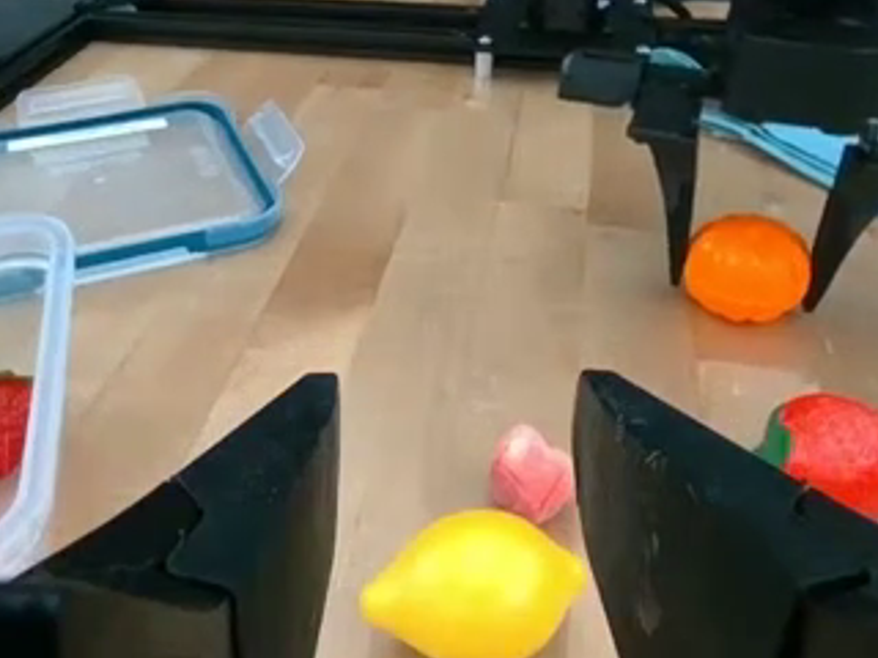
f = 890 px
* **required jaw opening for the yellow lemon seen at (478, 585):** 4.5 centimetres
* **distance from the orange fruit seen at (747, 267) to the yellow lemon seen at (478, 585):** 20.0 centimetres
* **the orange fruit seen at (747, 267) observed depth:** 36.8 centimetres
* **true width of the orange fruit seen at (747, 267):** 4.8 centimetres
